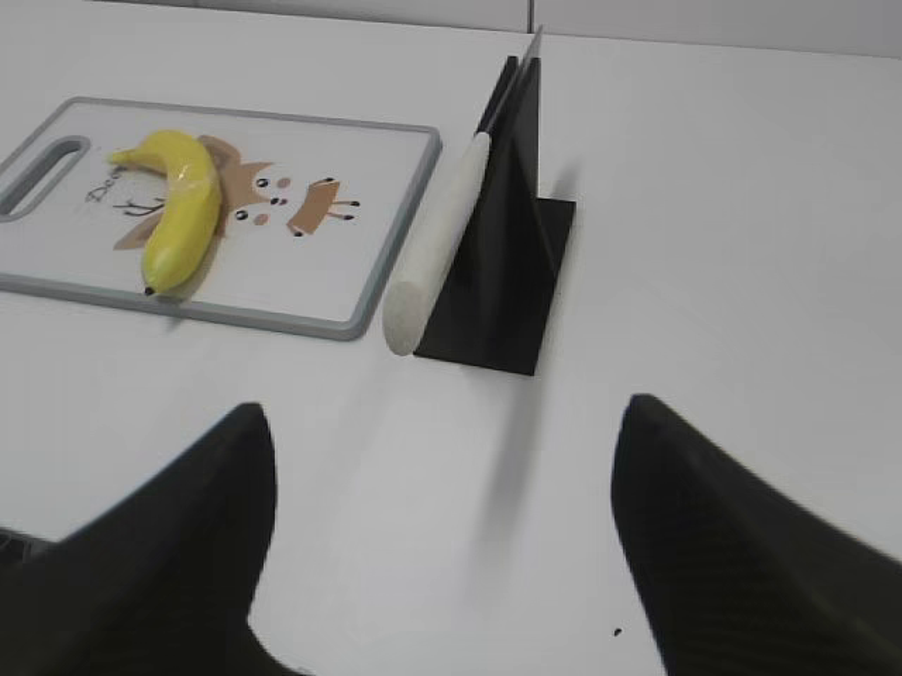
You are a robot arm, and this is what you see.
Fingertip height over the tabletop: 24 centimeters.
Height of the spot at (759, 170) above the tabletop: 0 centimeters.
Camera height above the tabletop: 35 centimeters.
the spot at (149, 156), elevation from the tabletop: 2 centimeters.
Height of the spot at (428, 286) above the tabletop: 14 centimeters.
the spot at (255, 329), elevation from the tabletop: 0 centimeters.
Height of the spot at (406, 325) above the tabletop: 13 centimeters.
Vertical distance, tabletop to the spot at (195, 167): 3 centimeters.
